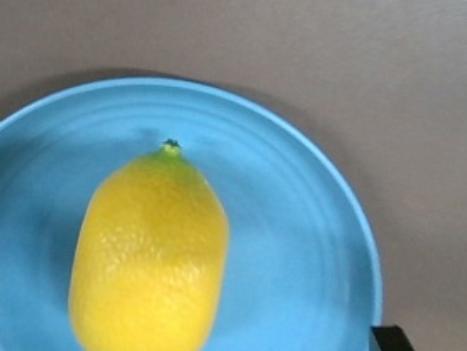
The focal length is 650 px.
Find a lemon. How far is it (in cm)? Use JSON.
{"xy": [150, 258], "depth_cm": 22.6}
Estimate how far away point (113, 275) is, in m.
0.225
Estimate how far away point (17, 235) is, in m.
0.275
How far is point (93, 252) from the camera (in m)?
0.230
